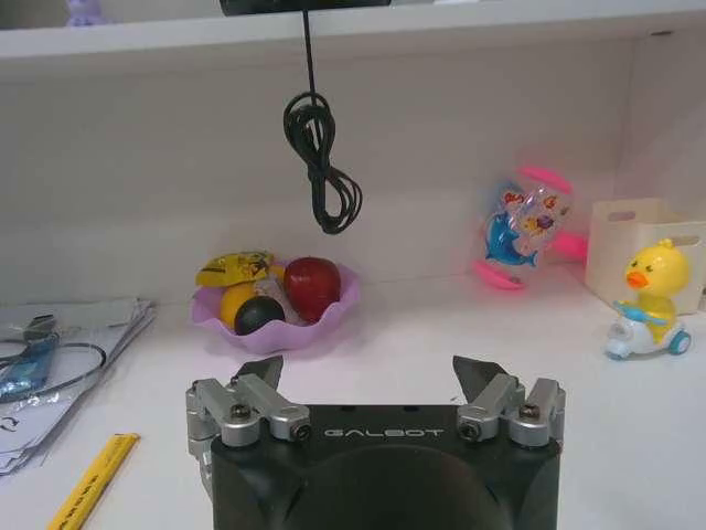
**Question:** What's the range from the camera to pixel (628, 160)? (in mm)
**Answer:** about 637 mm

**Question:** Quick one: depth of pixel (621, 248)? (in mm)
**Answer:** about 526 mm

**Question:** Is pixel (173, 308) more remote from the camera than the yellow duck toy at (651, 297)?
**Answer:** yep

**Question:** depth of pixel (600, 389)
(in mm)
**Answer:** about 416 mm

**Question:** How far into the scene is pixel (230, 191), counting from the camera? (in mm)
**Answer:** about 614 mm

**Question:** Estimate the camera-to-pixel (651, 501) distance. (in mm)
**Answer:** about 302 mm

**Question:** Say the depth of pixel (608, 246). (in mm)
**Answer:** about 556 mm

